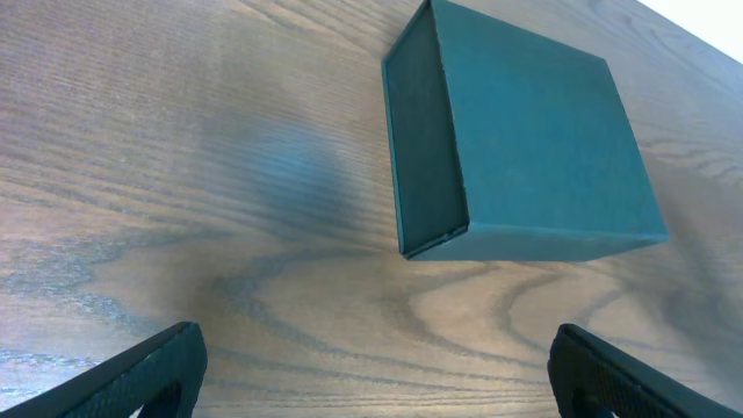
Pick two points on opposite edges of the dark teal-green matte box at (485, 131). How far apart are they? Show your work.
True size ≈ 21.3 cm
Opposite edges: (390, 141), (627, 118)
Apparent size = √((627 − 390)² + (141 − 118)²) = 238 px
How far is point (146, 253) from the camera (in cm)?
21.6
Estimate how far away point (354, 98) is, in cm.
31.8
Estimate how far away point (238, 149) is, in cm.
25.9
